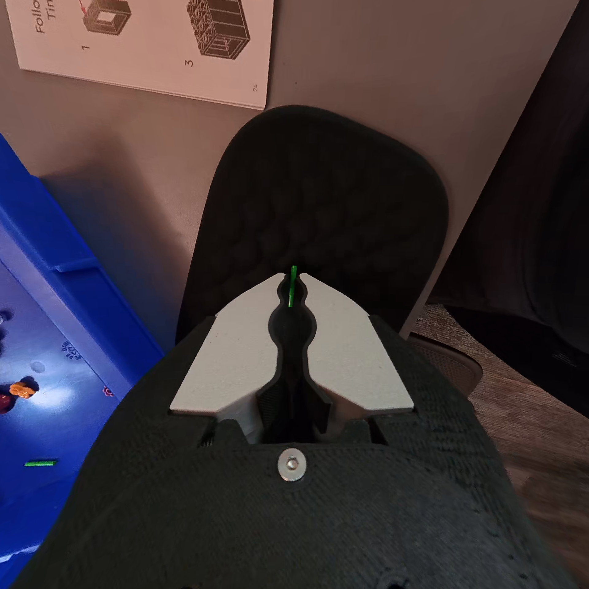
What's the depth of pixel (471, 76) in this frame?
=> 11.8 cm
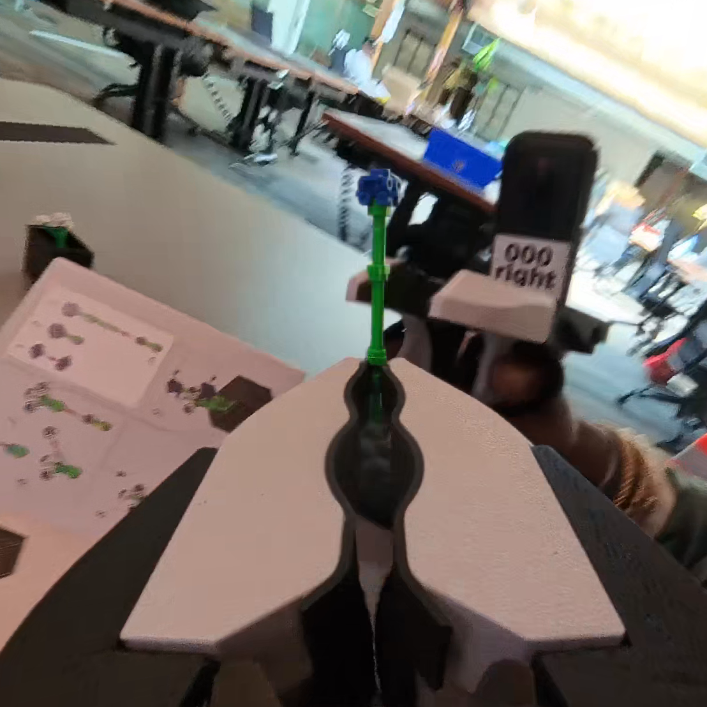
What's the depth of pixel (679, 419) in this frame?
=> 323.9 cm
